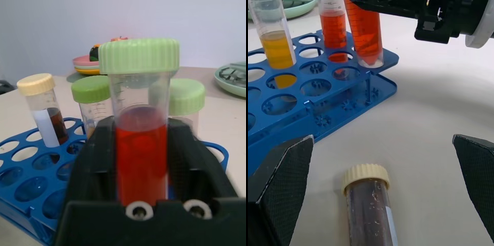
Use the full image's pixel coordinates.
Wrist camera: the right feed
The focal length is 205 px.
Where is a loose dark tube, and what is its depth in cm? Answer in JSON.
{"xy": [368, 208], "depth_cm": 12.6}
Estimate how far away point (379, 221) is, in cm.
12.0
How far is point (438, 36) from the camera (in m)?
0.157
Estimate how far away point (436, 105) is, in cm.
23.1
